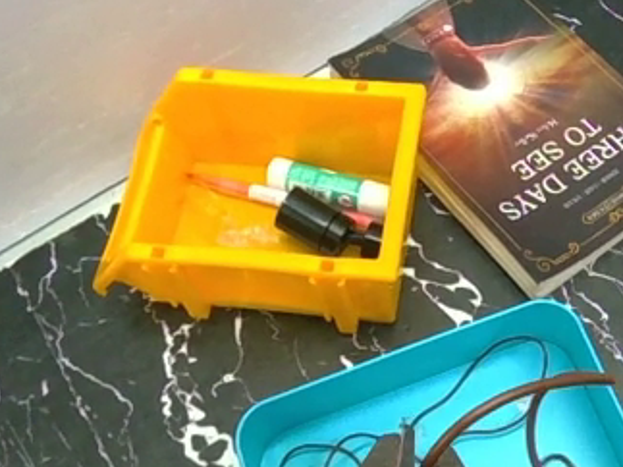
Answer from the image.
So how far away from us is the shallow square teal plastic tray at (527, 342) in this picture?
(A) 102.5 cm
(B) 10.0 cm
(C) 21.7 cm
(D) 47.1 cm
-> D
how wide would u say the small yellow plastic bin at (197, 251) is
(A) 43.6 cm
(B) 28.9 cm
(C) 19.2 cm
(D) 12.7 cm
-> D
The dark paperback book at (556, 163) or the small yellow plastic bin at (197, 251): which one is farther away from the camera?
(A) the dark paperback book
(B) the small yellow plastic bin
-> A
